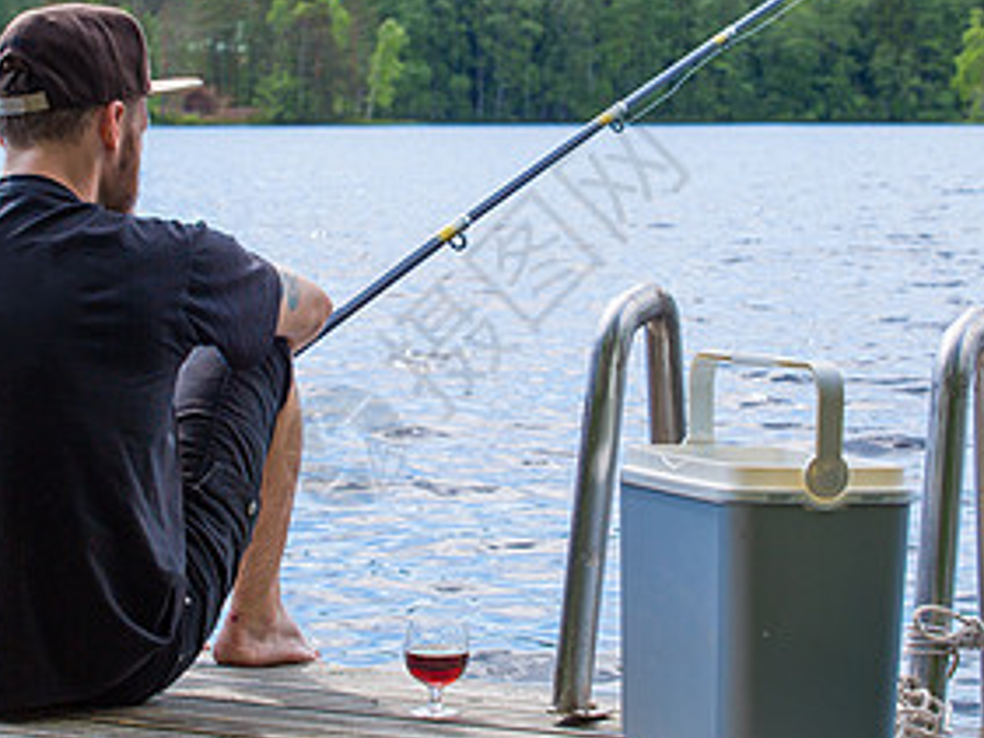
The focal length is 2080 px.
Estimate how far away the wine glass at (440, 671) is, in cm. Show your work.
Opposite edges: (436, 615), (436, 719)
Actual size ≈ 19.6 cm
Apparent size = 719 − 615 = 104 px
Depth = focal length × actual size / apparent size = 2080 × 19.6 / 104 = 392.0 cm
